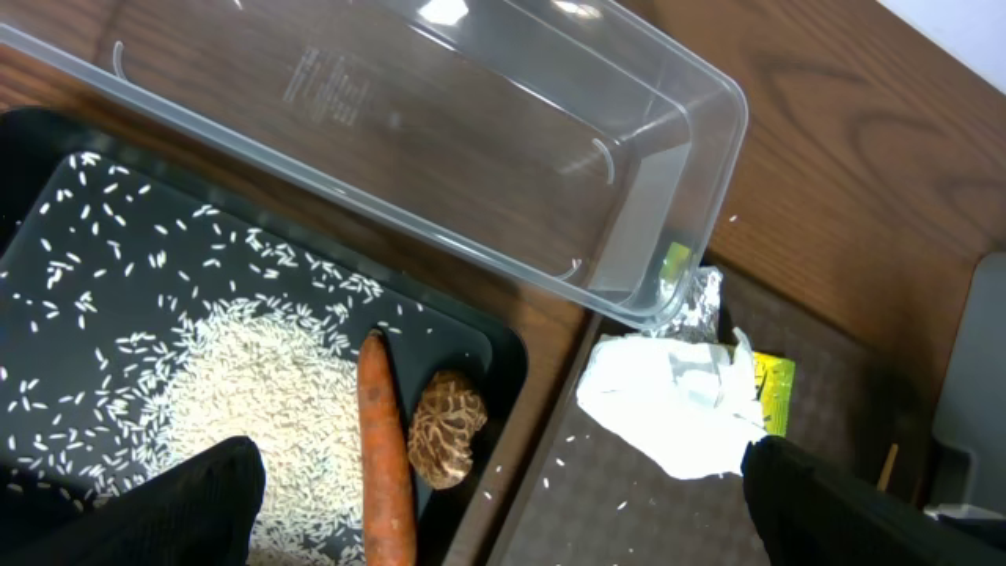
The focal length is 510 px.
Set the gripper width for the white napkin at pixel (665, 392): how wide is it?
10.8 cm

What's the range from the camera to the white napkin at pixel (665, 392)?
30.9 cm

